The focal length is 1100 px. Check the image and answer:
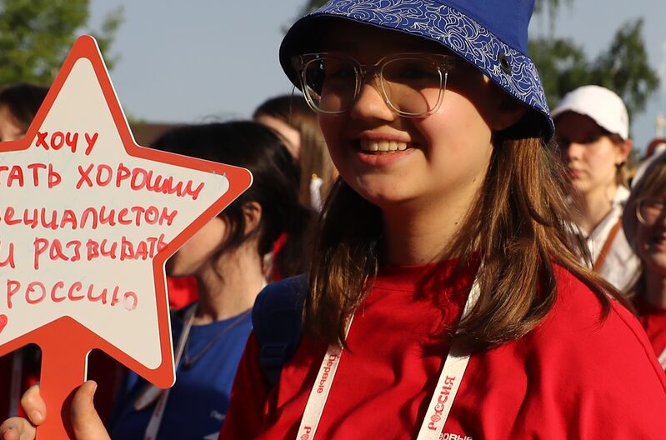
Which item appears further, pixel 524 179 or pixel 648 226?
pixel 648 226

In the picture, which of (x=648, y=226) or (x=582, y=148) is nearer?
(x=648, y=226)

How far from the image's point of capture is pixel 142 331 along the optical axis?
173 centimetres

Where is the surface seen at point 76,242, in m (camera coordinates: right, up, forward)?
(-0.40, -0.04, 1.77)

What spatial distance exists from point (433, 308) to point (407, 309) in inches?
2.0

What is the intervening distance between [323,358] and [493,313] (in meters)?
0.32

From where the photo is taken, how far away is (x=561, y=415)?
153 centimetres

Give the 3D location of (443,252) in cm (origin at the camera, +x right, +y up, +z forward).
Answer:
(18, -5, 182)

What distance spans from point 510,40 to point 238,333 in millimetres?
1323

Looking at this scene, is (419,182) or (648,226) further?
(648,226)

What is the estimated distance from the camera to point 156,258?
1739 mm

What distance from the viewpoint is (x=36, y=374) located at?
3461 millimetres

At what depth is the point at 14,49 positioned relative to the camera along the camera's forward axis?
28.1 metres

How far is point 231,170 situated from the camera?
1.77 meters

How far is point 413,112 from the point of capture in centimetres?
172

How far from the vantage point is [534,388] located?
5.12 ft

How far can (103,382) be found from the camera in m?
3.12

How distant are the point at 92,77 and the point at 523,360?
2.74ft

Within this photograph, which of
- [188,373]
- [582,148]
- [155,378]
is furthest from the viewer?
[582,148]

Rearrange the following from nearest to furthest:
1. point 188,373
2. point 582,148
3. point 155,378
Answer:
point 155,378
point 188,373
point 582,148

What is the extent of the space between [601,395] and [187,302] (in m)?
3.02

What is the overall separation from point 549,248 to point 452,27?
39 cm

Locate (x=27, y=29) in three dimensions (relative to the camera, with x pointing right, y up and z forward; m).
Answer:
(-7.60, 4.73, 28.58)
